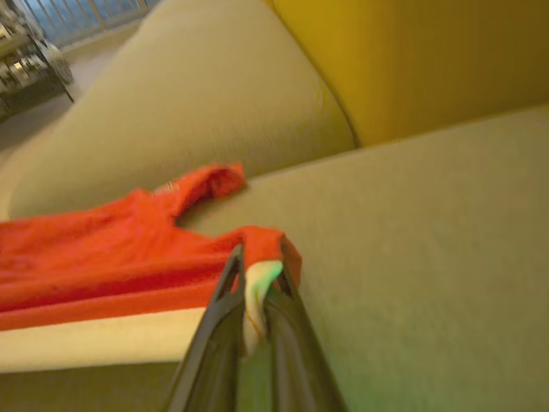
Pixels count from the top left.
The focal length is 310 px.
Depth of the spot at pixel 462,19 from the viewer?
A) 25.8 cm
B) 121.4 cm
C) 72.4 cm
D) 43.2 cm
A
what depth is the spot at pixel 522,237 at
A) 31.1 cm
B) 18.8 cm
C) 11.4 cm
B
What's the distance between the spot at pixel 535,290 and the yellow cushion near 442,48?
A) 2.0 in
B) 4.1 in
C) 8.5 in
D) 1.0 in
C
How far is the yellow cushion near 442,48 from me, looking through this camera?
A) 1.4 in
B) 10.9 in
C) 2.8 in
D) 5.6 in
B
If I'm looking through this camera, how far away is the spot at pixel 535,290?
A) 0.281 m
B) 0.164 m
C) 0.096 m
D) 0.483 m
B
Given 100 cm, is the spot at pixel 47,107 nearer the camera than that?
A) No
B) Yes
A
